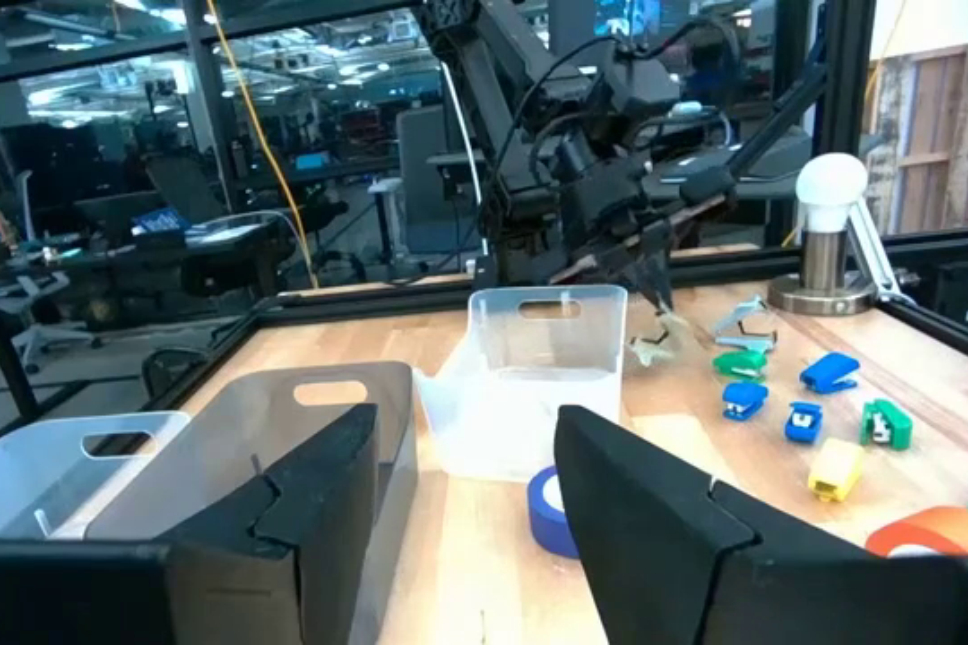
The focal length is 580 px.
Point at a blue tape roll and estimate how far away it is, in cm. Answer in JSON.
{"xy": [547, 518], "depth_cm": 34.6}
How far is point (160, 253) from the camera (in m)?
2.11
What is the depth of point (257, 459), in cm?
47.2
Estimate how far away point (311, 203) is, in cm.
341.5
